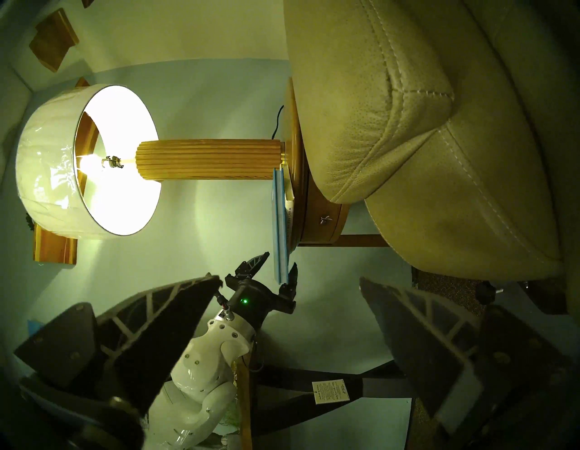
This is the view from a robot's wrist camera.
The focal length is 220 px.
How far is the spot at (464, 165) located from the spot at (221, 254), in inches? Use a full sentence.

The 3D distance between the spot at (464, 165) and the spot at (221, 254) comes to 36.5 inches.

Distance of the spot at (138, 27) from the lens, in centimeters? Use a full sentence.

Measured from the camera, the spot at (138, 27) is 86.2 centimeters away.

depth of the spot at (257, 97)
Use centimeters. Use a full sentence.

In camera coordinates, the spot at (257, 97) has a depth of 110.0 centimeters.

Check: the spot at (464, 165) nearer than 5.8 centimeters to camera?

no

